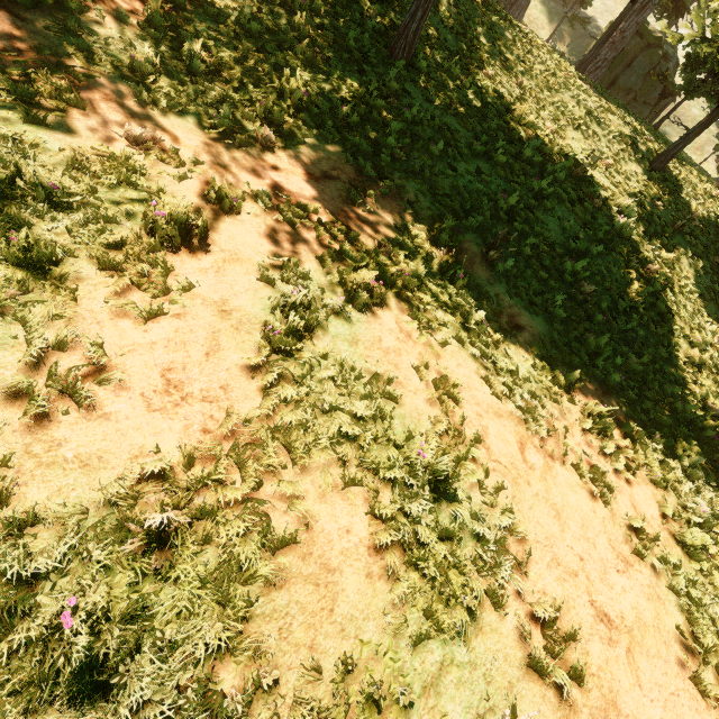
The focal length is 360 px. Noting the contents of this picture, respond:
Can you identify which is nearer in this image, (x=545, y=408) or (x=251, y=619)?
(x=251, y=619)

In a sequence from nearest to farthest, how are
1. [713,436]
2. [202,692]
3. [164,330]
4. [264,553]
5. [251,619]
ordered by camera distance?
1. [202,692]
2. [251,619]
3. [264,553]
4. [164,330]
5. [713,436]

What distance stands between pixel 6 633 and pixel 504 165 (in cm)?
1177

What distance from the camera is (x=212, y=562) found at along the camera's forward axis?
9.33 feet

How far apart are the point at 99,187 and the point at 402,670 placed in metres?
6.07

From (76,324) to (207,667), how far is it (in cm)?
307

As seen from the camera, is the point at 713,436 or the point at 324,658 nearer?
the point at 324,658

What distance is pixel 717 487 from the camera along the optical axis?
280 inches

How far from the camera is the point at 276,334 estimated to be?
4.05 m

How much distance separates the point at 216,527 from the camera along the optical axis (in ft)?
9.55

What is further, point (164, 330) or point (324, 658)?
point (164, 330)

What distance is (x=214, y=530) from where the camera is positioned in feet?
9.52

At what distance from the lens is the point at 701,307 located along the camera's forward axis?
37.4 ft

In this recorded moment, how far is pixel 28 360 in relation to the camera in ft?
9.61

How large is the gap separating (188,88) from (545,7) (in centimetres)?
3831

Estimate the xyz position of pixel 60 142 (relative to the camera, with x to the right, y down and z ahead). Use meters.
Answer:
(-3.77, -2.74, 4.53)

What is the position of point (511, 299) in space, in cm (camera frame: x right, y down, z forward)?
(328, -130, 775)

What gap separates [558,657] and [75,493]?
4734mm

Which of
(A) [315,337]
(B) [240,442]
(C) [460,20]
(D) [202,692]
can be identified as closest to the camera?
(D) [202,692]

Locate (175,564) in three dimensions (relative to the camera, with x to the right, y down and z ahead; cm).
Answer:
(-138, 154, 270)

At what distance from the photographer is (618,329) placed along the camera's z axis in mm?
9234

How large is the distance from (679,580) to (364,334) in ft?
18.4

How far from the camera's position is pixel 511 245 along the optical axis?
343 inches
